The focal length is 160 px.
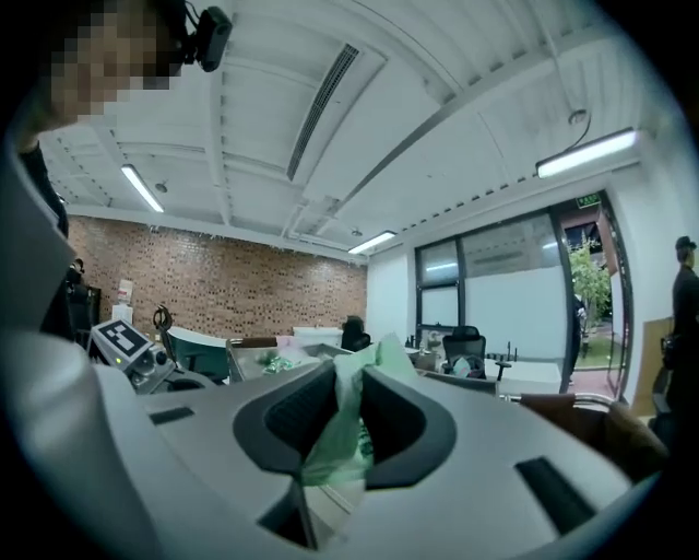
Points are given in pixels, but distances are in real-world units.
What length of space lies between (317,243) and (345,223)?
2.735ft

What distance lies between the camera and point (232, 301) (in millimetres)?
2899

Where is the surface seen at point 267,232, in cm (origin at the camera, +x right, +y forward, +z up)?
(-179.7, 340.2, 104.7)

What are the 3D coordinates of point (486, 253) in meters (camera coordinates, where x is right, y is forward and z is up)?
(2.236, 2.202, 0.425)

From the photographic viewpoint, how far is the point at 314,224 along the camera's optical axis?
328.4cm

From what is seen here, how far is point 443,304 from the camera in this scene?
2756 millimetres

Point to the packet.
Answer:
(342, 438)

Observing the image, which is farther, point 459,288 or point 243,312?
point 243,312

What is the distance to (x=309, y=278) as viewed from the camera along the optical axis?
12.085 feet

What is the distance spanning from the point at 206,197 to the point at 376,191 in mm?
2890

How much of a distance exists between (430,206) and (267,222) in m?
3.17

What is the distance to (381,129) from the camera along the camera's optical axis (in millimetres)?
1004

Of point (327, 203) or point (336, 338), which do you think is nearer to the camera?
point (327, 203)

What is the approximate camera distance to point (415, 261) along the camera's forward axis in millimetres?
3326

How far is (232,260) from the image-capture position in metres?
2.97

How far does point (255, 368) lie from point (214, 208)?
3453 mm

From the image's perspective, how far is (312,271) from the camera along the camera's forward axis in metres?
3.74

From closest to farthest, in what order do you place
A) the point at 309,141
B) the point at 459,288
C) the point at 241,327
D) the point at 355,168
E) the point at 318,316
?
the point at 309,141 → the point at 355,168 → the point at 459,288 → the point at 241,327 → the point at 318,316
